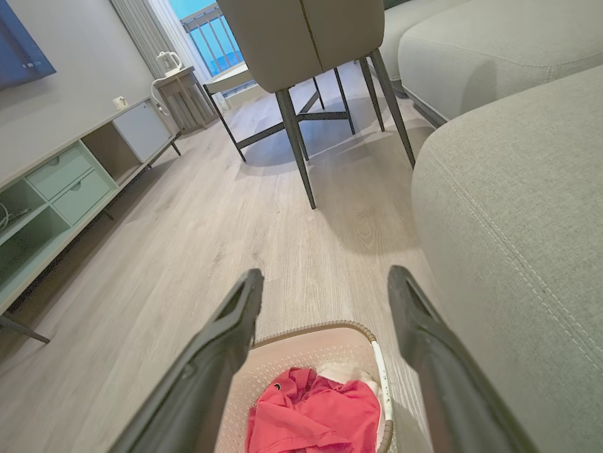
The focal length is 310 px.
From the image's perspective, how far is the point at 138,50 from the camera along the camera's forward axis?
11.012ft

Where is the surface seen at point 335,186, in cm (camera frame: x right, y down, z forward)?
(13.5, -15.7, 121.1)

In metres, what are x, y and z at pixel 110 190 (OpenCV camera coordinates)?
(-1.127, -0.211, 1.896)

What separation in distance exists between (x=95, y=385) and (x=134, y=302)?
0.318 m

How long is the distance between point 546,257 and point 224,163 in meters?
1.990

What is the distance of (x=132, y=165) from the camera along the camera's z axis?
2257 mm

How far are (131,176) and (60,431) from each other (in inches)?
63.59

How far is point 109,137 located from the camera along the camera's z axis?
2.140 m

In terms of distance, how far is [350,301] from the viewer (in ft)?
2.407

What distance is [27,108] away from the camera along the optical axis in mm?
2069

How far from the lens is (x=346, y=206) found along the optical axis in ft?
3.506

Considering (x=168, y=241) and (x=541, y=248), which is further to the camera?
(x=168, y=241)

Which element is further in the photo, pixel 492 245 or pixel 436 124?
pixel 436 124

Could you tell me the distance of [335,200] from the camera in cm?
112.5

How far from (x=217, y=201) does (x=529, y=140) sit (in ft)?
4.701

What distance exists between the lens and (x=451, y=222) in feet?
1.271

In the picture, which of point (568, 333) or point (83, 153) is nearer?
point (568, 333)

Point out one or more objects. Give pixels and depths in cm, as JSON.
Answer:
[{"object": "TV stand", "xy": [47, 189], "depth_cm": 153.5}, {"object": "kettle", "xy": [167, 61], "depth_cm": 329.0}]
